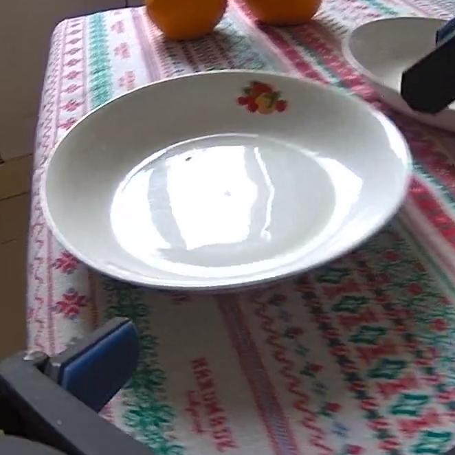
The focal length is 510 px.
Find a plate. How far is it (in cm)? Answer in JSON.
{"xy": [225, 179], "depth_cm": 27.8}
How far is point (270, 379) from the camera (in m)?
0.186
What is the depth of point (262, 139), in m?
0.315
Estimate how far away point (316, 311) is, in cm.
21.5
